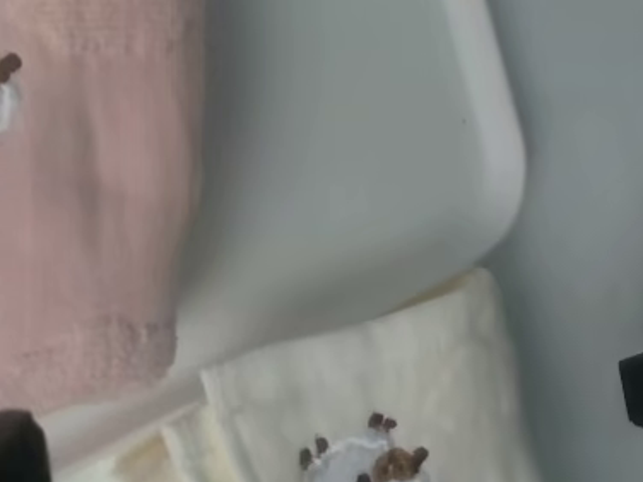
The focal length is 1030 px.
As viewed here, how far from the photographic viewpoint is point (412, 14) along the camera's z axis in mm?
306

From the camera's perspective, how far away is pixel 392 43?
0.304 m

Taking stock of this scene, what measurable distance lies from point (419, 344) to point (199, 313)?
75mm

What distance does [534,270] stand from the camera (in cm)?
34.0

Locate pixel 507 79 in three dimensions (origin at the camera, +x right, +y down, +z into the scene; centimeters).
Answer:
(5.9, -5.1, 32.7)

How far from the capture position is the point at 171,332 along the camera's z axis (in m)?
0.246

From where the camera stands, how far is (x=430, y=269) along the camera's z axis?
0.318m

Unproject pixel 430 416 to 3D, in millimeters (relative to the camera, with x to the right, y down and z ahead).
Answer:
(34, 54, 324)

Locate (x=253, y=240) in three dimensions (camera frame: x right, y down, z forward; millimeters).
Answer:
(-19, 0, 288)

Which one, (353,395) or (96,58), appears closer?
(96,58)

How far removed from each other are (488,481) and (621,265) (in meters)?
0.088

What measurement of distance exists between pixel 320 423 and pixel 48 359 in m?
0.102

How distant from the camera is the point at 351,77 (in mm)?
298

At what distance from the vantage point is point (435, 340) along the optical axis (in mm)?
322

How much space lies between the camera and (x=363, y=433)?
1.023ft

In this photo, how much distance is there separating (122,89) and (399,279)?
120 millimetres

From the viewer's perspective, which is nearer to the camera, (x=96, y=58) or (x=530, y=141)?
(x=96, y=58)

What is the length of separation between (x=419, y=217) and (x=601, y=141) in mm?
79

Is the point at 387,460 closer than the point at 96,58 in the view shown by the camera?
No

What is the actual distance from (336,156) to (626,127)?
11.7cm

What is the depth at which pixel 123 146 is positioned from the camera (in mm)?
227
